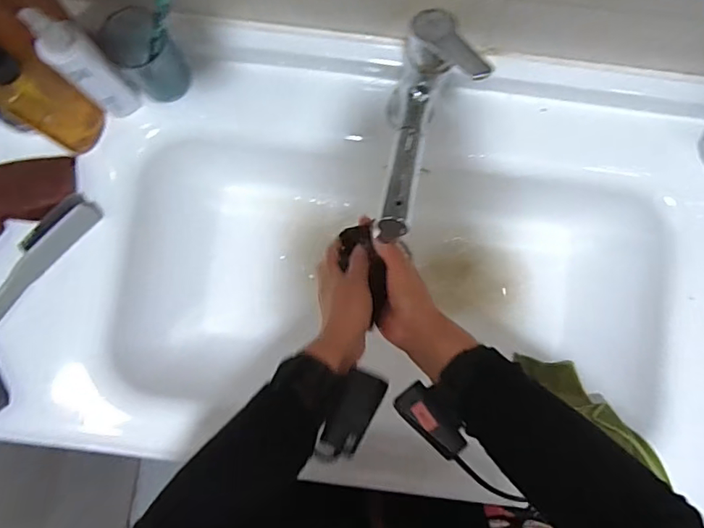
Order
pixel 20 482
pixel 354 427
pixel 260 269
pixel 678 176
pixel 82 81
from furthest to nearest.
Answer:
pixel 20 482 > pixel 260 269 > pixel 678 176 > pixel 82 81 > pixel 354 427

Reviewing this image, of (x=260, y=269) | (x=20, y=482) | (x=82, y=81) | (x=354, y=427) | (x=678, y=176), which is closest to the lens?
(x=354, y=427)

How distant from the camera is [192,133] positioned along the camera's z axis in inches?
25.20

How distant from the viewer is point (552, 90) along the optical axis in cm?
59.7

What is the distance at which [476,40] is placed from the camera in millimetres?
569

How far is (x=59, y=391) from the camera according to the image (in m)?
0.586

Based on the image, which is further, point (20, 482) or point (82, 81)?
point (20, 482)

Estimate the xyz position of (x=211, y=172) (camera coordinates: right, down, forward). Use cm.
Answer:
(-18.5, -12.2, 67.2)

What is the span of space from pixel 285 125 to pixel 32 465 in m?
0.691

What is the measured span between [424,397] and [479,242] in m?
0.330

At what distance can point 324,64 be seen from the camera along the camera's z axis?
2.029 feet

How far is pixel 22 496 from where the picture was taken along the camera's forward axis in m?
0.836

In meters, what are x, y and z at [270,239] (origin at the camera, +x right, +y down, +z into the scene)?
(-0.115, -0.035, 0.720)

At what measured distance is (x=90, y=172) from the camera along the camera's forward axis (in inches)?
23.70

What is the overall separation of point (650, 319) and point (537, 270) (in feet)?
0.496

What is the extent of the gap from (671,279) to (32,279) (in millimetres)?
738

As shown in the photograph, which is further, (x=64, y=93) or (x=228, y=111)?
(x=228, y=111)

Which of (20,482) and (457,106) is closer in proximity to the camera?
(457,106)

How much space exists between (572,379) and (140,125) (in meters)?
0.631

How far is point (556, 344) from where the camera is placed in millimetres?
711

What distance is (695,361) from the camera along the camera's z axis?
1.938 feet

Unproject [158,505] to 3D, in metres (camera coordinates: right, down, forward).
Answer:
(-0.137, 0.170, 0.364)

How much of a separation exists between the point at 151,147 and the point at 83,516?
30.90 inches
